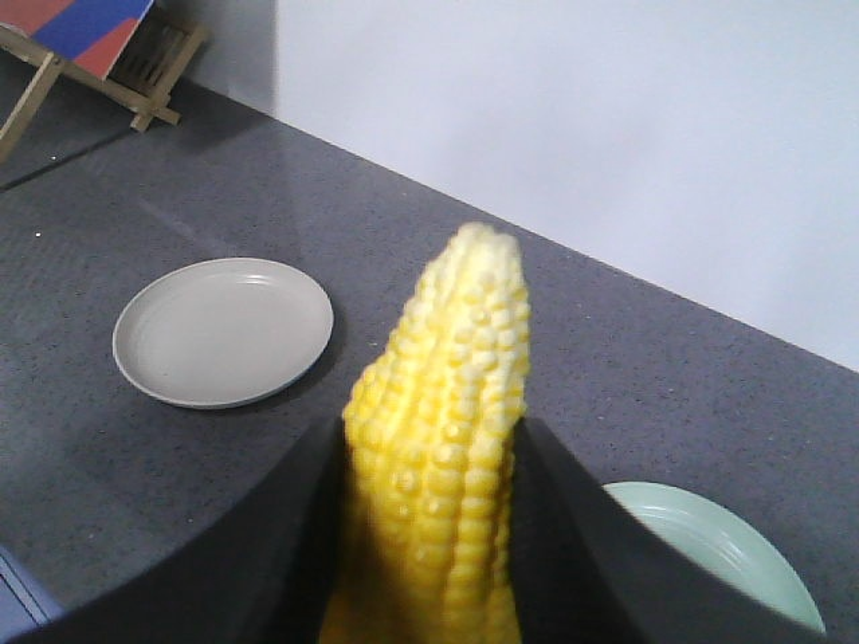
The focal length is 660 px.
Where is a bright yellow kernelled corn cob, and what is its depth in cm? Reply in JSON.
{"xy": [434, 409], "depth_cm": 10.5}
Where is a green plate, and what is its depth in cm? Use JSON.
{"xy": [708, 533], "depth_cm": 49.5}
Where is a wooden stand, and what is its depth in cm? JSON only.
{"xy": [165, 43], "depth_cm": 100.9}
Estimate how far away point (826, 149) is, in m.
0.56
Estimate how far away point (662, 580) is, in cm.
7.0
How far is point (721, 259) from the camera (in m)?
0.68
